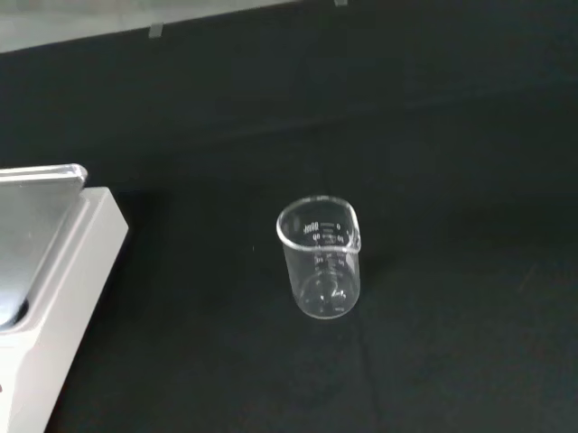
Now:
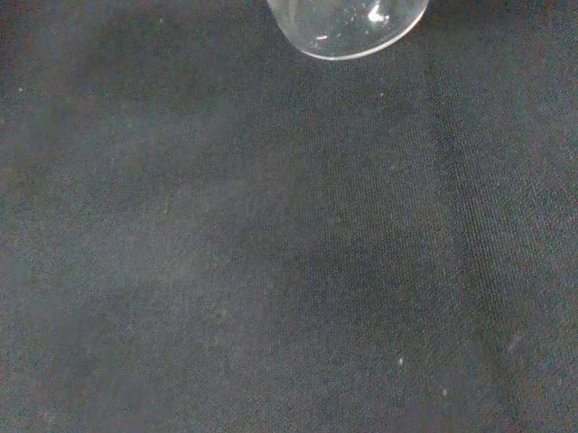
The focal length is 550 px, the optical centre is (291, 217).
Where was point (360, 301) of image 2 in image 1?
[334, 420]
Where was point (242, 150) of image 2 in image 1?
[279, 354]
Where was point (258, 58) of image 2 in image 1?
[283, 311]
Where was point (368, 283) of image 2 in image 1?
[336, 413]
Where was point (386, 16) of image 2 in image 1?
[340, 303]
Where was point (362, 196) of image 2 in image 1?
[332, 377]
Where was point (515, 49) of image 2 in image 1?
[388, 321]
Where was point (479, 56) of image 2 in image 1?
[375, 323]
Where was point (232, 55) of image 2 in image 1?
[270, 308]
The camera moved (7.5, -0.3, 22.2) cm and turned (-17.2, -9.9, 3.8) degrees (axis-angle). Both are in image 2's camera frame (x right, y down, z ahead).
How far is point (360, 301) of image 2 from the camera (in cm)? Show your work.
In image 1: (334, 420)
Lens distortion: small
Without the rotation = (334, 420) rotated by (17.2, 9.9, -3.8) degrees = (435, 243)
Disparity in x = 435 - 360 = 75 px
Pixels from centre = 435 - 291 = 144 px
Depth = (focal length * move right - pixels from centre * move ahead) / disparity = (550 * 7.5 - 144 * 22.2) / 75 = (4125 - 3196.8) / 75 = 928.2 / 75 = 12.4 cm
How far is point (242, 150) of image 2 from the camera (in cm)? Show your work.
In image 1: (279, 354)
Lens distortion: small
Without the rotation = (279, 354) rotated by (17.2, 9.9, -3.8) degrees = (378, 184)
Disparity in x = 378 - 242 = 136 px
Pixels from centre = 378 - 291 = 87 px
Depth = (focal length * move right - pixels from centre * move ahead) / disparity = (550 * 7.5 - 87 * 22.2) / 136 = (4125 - 1931.4) / 136 = 2193.6 / 136 = 16.1 cm
